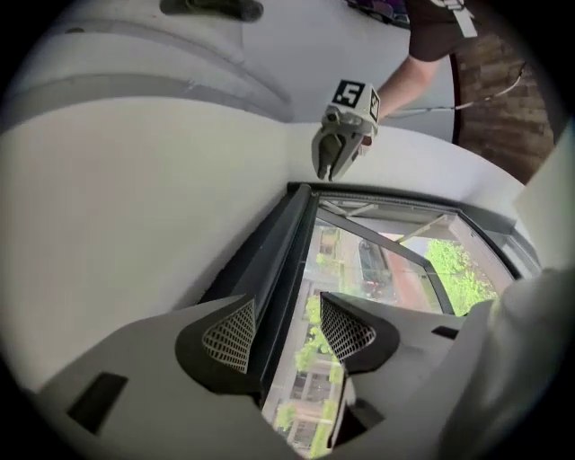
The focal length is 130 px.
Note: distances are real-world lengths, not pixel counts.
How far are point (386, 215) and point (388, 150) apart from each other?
27.3cm

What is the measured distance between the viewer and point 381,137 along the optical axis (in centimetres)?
39.0

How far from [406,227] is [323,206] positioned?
43.1 centimetres

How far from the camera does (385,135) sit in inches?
14.95

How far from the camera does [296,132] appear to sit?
18.47 inches

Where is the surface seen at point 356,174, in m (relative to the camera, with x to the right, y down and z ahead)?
(0.281, -0.230, 0.503)

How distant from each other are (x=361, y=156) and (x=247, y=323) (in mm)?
606

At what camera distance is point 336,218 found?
580mm

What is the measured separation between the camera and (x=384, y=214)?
52.7cm

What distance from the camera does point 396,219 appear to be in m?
0.531

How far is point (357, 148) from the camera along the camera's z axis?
0.197m

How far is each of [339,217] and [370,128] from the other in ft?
1.424

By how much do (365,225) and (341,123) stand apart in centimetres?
50.5

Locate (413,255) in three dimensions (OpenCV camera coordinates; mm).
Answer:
(612, 124, 516)

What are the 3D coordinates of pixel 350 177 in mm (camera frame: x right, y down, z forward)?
(262, -221, 517)

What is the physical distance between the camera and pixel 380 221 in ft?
1.839

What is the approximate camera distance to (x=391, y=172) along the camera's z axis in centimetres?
44.8

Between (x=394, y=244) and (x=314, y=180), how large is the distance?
48.6 centimetres
